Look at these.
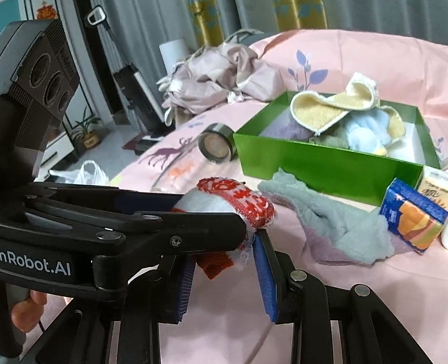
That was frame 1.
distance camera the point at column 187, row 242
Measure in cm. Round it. 8
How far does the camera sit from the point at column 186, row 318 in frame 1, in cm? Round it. 16
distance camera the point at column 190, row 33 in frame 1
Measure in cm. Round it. 105
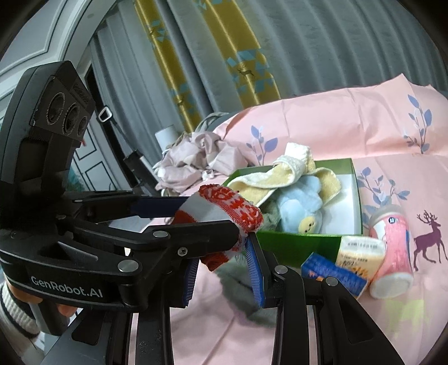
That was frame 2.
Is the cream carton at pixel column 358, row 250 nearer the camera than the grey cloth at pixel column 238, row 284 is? yes
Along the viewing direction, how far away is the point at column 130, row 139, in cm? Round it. 153
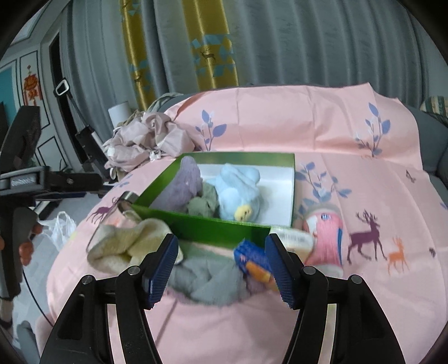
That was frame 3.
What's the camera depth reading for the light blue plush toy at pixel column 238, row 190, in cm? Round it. 26
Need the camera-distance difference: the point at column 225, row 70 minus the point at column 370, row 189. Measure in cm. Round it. 51
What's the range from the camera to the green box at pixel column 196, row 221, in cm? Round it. 23
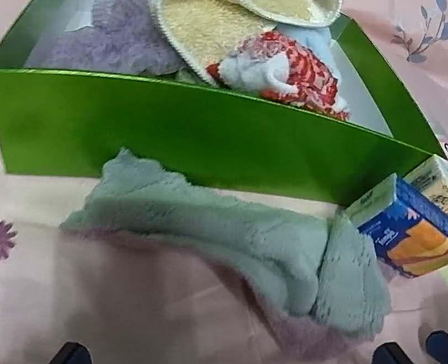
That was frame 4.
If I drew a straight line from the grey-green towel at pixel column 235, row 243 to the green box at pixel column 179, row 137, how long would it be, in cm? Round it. 5
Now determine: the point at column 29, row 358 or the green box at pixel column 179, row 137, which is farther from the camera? green box at pixel column 179, row 137
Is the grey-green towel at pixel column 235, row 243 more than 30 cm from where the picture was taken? no
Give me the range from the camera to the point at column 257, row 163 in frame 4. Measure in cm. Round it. 18
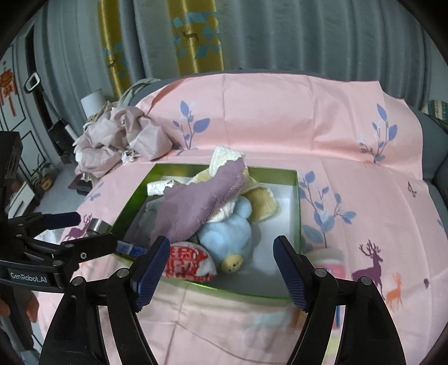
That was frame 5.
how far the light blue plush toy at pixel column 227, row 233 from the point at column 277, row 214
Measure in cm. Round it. 12
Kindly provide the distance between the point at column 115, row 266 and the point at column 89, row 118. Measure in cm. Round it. 66
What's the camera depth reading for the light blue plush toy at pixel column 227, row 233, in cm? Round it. 20
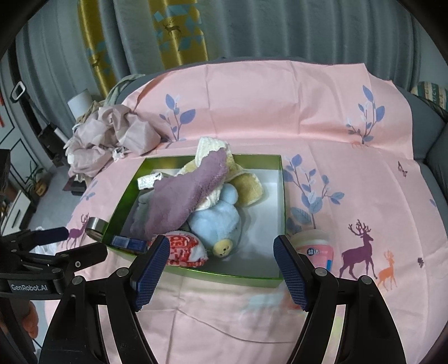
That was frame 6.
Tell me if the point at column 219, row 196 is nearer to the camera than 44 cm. yes
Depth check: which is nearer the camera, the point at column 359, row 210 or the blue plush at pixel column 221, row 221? blue plush at pixel column 221, row 221
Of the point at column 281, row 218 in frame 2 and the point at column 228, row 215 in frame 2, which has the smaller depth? point at column 228, row 215 in frame 2
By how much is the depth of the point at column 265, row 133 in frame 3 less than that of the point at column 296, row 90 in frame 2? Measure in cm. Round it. 24
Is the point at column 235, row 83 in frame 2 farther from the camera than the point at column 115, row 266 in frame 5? yes
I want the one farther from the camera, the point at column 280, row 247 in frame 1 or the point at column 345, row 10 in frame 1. point at column 345, row 10 in frame 1
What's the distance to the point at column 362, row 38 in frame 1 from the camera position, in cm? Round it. 40
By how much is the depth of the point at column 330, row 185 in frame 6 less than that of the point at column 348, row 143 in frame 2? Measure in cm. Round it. 10
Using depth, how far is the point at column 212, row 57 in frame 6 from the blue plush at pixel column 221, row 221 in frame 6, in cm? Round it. 85
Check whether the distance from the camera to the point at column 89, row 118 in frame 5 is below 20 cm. no
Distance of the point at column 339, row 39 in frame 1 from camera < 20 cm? no
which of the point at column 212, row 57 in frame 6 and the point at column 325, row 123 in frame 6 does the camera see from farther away point at column 212, row 57 in frame 6
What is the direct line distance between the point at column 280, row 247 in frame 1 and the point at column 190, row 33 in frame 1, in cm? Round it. 128
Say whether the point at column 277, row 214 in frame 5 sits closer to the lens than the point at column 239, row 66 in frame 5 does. yes
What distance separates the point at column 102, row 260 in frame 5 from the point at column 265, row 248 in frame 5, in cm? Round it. 30
